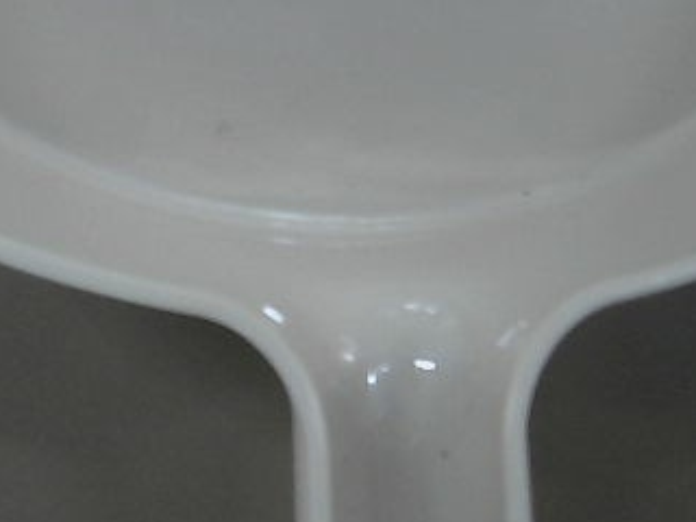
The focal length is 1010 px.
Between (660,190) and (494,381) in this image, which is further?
(660,190)

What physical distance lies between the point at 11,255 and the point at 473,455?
63 mm

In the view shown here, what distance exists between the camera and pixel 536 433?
0.181 metres

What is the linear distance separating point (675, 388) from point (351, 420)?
0.079 m

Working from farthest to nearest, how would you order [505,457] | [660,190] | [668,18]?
[668,18], [660,190], [505,457]

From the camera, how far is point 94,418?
175 mm

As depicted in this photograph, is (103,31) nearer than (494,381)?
No

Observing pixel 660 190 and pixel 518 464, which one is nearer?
pixel 518 464

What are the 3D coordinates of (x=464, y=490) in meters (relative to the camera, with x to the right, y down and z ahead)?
(0.015, 0.030, 0.131)

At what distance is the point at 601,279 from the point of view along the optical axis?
13.3cm

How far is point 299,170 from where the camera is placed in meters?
0.169

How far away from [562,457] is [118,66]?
0.103m

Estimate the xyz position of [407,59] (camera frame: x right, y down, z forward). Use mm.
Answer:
(10, -35, 175)

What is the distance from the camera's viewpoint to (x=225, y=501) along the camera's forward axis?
0.574 feet

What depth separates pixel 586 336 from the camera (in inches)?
7.22

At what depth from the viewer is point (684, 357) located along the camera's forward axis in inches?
7.25

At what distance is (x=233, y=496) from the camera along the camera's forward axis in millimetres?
175

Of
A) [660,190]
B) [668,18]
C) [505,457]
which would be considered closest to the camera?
[505,457]

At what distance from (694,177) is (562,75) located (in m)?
0.032

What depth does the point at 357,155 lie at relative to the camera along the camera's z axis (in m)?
0.171

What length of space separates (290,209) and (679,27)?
76 mm

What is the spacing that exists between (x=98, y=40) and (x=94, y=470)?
0.073 m

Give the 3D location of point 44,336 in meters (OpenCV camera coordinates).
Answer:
(-0.053, 0.013, 0.176)
